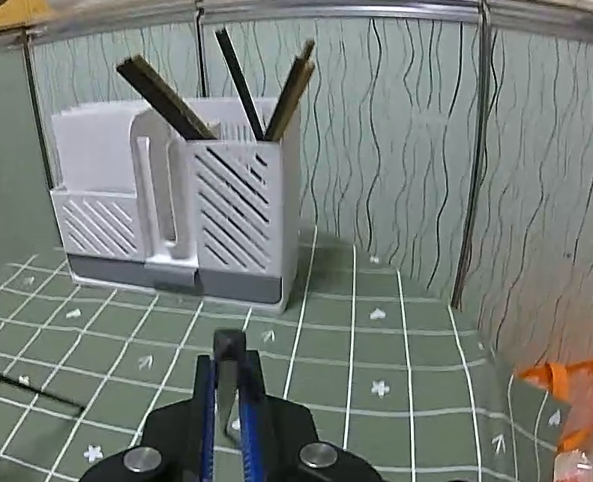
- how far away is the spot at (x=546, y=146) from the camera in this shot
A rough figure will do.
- 58 centimetres
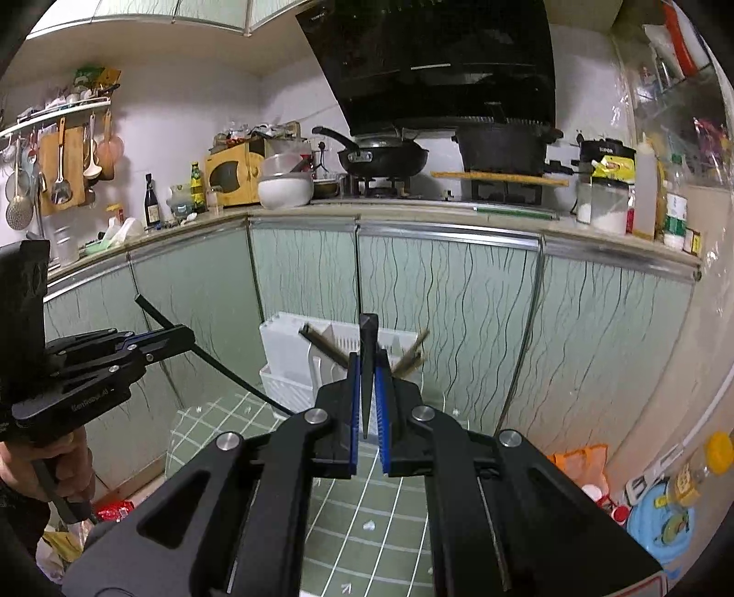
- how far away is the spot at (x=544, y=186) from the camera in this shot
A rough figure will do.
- 85 centimetres
